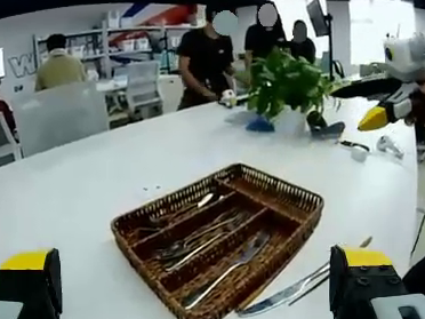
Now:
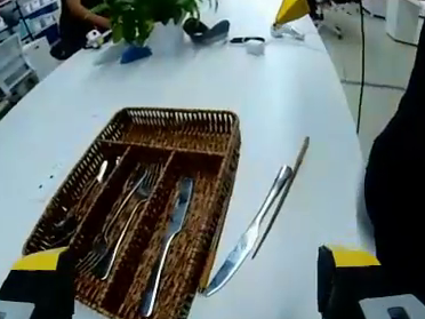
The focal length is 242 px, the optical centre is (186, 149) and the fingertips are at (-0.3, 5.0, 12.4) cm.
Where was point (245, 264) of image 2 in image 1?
[281, 306]
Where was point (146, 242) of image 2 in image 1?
[215, 261]
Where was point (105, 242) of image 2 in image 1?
[182, 248]
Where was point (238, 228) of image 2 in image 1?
[289, 281]
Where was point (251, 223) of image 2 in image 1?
[300, 282]
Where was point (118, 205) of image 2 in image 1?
[205, 228]
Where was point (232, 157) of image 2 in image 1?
[307, 229]
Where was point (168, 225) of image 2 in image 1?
[237, 257]
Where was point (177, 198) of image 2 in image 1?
[253, 242]
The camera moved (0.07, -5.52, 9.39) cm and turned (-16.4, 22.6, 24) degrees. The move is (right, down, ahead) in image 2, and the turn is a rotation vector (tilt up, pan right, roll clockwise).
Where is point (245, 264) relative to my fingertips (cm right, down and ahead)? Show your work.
In image 1: (281, 306)
Lens distortion: too large to triangulate
Depth by eye ≈ 26.8 cm
Right of the camera ≈ 7.2 cm
Down from the camera ≈ 14.1 cm
Offset = (right, down, depth) − fingertips = (7.2, 14.1, 26.8) − (-0.3, 5.0, 12.4) = (7.5, 9.1, 14.4) cm
Would the fingertips close on that exact spot? no
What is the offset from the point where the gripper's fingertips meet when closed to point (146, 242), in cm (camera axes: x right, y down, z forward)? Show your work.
In image 1: (215, 261)
Lens distortion: significant, but it mostly cancels in the depth
Corrected for the turn = (215, 261) rotated by (16.4, -22.6, -24) degrees = (148, 186)
Parallax in y = 186 − 242 = -56 px
Pixels from centre = 186 − 149 = 37 px
Depth = (focal length × move down − pixels from centre × move ahead) ÷ parallax = (242 × (-5.52) − 37 × 9.39) ÷ (-56) = (-1335.84 − 347.43) ÷ (-56) = -1683.27 ÷ (-56) = 30.1 cm
Right of the camera ≈ -5.3 cm
Down from the camera ≈ 12.5 cm
Offset = (right, down, depth) − fingertips = (-5.3, 12.5, 30.1) − (-0.3, 5.0, 12.4) = (-5.0, 7.5, 17.7) cm
Would the fingertips close on that exact spot? no
